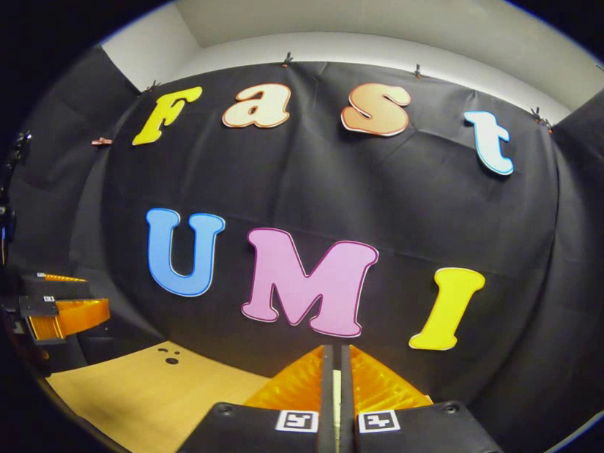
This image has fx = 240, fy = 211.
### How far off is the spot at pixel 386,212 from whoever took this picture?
Approximately 56.3 centimetres

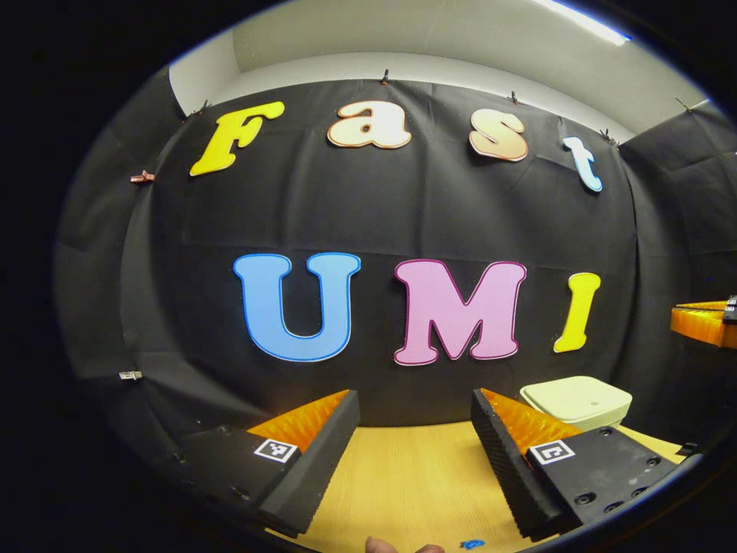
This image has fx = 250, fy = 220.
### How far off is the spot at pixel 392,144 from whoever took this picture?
Approximately 59.7 centimetres

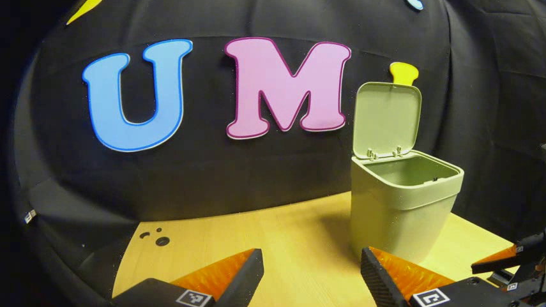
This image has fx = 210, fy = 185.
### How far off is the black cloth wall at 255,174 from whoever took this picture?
Approximately 61.7 centimetres

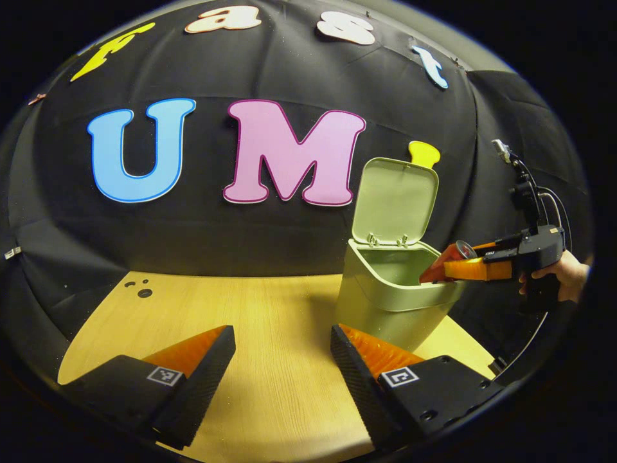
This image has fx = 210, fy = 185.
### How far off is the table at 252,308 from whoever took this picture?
Approximately 52.7 centimetres

